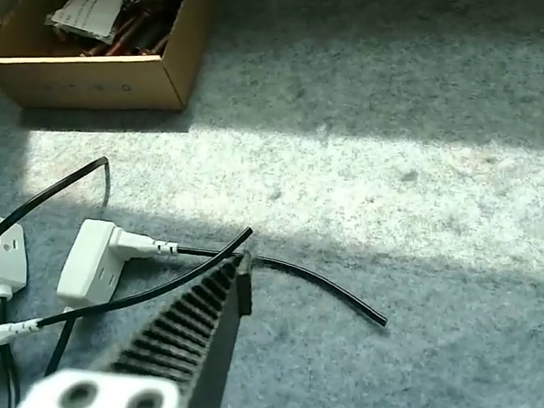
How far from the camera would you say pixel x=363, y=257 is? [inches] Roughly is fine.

9 in

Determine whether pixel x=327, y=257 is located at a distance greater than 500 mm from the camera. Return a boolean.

False

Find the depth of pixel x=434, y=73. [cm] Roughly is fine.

30 cm

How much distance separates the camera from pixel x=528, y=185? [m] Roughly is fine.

0.24 m

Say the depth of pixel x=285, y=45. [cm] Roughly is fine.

33 cm

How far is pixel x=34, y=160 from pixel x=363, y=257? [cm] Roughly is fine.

25 cm

